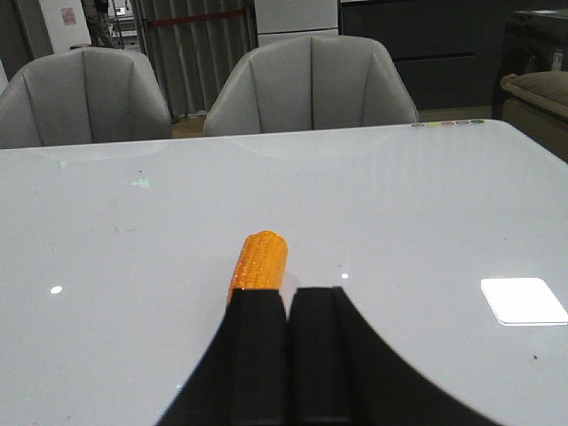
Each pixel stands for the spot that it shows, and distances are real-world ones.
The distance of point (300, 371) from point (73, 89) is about 51 inches.
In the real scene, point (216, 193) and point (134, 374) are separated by 13 inches, point to point.
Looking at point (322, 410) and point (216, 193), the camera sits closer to point (322, 410).
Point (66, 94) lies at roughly 47 inches from the camera.
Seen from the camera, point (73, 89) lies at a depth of 47 inches.
